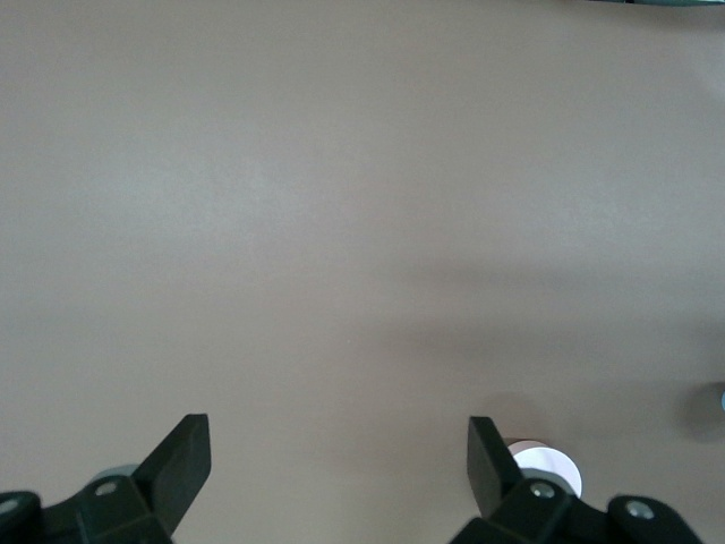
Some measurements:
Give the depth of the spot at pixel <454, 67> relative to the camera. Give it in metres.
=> 0.576 m
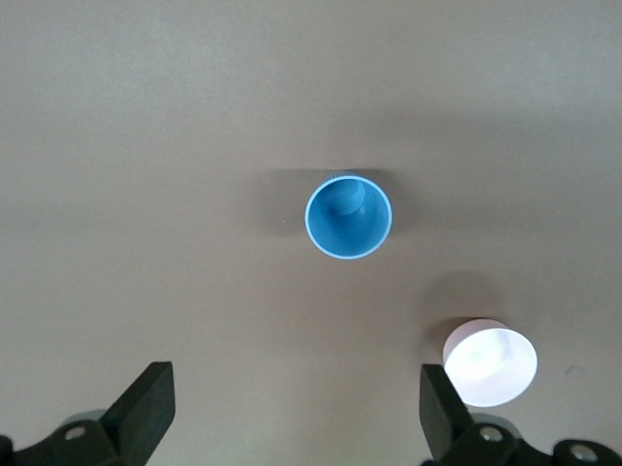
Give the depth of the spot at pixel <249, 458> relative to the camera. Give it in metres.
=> 0.637 m
